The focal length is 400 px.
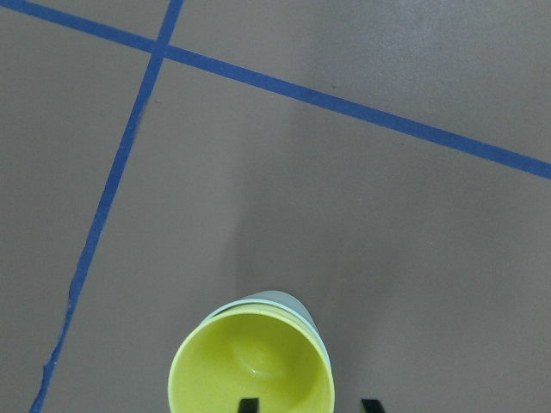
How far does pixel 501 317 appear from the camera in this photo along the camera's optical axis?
27.9 cm

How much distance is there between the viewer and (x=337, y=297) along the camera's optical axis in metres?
0.29

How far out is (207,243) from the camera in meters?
0.30

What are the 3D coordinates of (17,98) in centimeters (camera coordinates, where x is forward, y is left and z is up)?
(31.9, 20.8, 8.6)

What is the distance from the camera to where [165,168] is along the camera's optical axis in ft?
1.00

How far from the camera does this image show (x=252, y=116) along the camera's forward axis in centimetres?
30.1

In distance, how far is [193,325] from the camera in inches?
11.77

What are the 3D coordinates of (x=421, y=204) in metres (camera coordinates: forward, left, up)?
(0.287, -0.105, 0.000)

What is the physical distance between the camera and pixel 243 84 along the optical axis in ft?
0.99

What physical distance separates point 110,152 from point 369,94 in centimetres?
20.3

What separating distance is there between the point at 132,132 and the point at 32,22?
0.411 feet

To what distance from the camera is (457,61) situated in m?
0.29

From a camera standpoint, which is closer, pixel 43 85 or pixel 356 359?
pixel 356 359

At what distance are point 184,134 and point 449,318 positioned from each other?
0.778 feet

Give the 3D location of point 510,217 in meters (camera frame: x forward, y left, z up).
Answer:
(0.281, -0.166, -0.009)

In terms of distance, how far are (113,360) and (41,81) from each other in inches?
8.97

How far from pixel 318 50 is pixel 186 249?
18.0cm

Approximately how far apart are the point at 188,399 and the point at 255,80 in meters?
0.22

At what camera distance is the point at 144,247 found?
0.30m

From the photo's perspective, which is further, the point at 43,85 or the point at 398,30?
the point at 43,85
